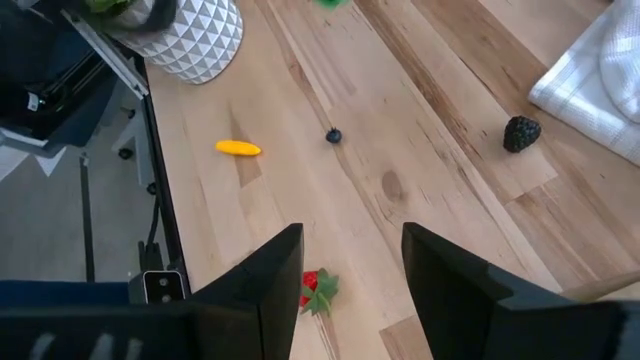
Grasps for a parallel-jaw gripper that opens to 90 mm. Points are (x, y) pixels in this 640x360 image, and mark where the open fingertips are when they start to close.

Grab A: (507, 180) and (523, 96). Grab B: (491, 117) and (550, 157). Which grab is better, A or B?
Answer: B

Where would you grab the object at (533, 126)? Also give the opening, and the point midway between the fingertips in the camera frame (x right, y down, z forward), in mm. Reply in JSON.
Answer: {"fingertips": [[489, 135], [555, 142]], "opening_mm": 45, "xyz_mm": [148, -32, 245]}

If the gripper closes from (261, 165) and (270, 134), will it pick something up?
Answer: No

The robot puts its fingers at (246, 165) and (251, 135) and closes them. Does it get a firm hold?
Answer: Yes

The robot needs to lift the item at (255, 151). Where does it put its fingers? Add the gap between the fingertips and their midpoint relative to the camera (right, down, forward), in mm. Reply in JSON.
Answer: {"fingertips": [[236, 164], [245, 136]], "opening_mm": 34, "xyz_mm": [-97, -35, 372]}

